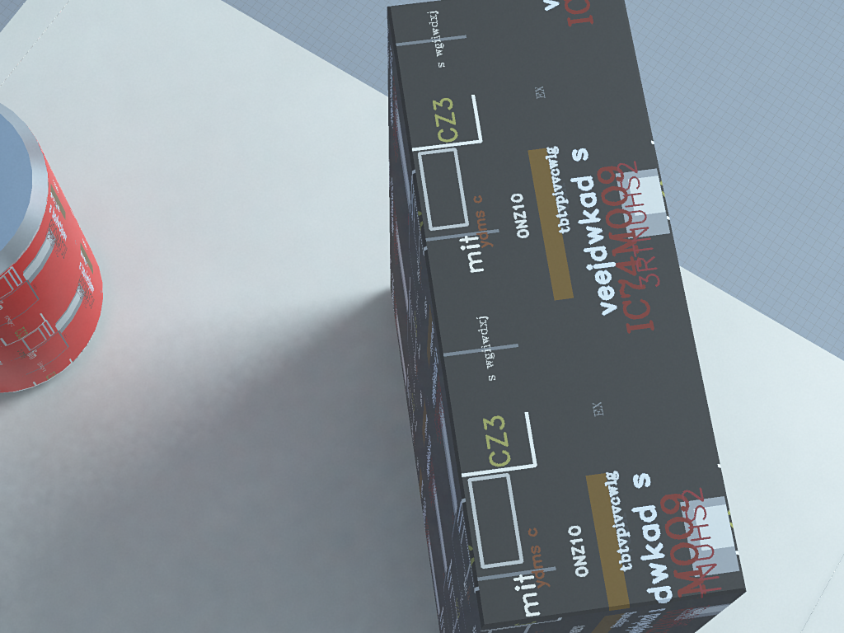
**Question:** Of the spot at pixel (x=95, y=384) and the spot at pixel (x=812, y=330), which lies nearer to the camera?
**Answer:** the spot at pixel (x=95, y=384)

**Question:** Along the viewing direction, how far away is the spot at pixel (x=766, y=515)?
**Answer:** roughly 23.1 inches

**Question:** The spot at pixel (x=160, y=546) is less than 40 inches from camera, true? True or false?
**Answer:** true

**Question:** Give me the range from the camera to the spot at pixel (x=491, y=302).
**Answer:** roughly 15.3 inches

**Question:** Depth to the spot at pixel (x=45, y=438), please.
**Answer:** roughly 23.3 inches

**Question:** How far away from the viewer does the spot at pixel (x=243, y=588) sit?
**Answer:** roughly 22.7 inches

